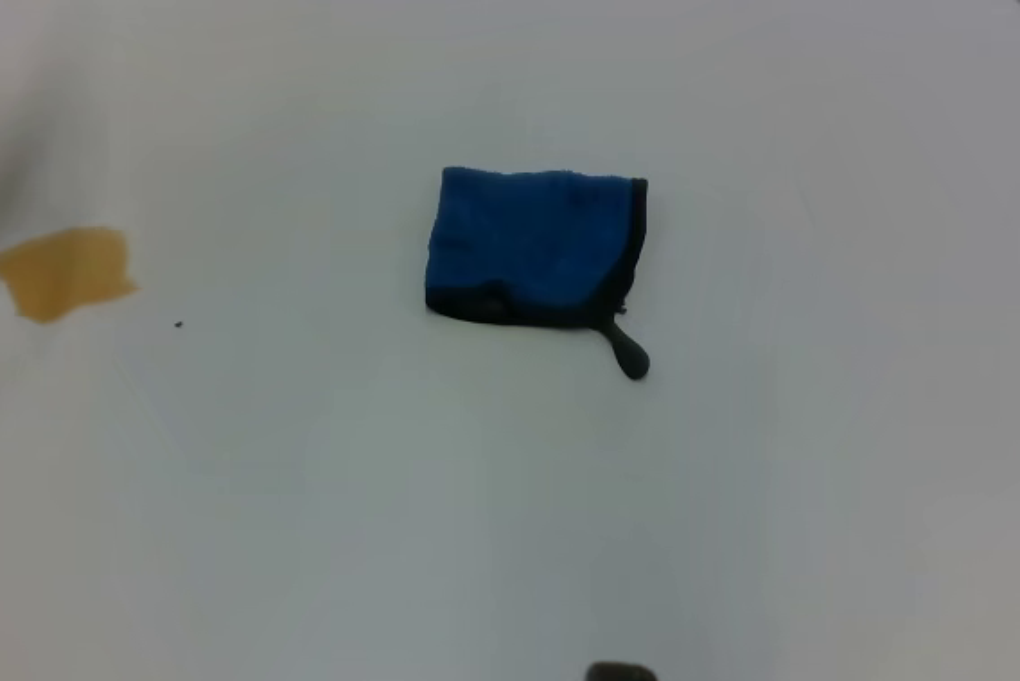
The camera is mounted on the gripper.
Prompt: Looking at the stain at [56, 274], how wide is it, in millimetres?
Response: 67 millimetres.

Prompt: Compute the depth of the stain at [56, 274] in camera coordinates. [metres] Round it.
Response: 0.61 metres.

